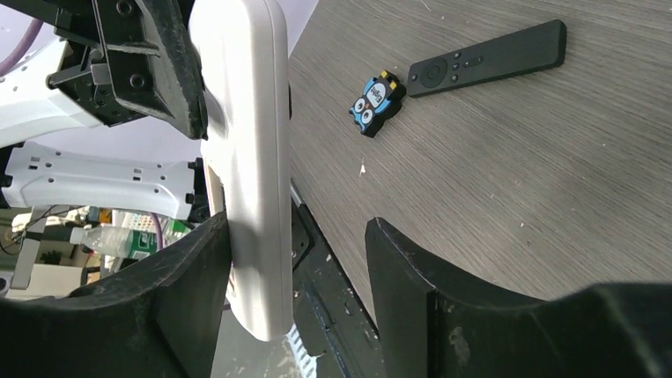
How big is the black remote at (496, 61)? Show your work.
Real size ≈ 14.9 cm
Edges: (407, 89), (565, 40)
Apparent size = sqrt((565 - 407)^2 + (89 - 40)^2) = 165 px
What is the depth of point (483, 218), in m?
0.322
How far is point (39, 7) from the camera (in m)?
0.233
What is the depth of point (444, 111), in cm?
38.1
